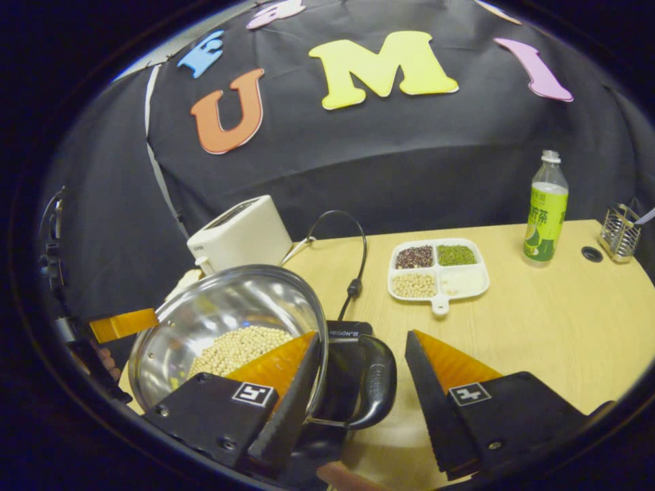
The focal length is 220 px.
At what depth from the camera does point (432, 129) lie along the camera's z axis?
424 mm

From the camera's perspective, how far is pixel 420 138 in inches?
17.64

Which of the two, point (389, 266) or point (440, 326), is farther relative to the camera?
point (389, 266)

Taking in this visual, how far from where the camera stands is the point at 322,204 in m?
0.625

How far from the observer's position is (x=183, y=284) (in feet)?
1.426

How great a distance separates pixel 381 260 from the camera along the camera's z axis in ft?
1.317

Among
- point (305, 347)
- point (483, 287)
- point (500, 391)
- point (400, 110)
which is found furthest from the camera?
point (400, 110)

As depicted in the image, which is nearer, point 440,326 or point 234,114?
point 440,326

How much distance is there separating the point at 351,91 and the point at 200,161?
51.9 centimetres

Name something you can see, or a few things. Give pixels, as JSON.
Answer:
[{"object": "black induction cooktop", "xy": [342, 362]}]

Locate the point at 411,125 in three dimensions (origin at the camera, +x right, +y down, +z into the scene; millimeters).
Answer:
(194, -343, 439)

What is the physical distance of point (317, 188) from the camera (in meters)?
0.601

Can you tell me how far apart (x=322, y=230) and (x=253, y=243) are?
0.944ft

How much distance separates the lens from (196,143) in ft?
1.829

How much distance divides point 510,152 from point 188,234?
1053 mm

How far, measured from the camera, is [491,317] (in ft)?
0.698

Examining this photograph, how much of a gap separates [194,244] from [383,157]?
1.573ft

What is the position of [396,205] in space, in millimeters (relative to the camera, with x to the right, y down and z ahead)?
(182, -123, 560)
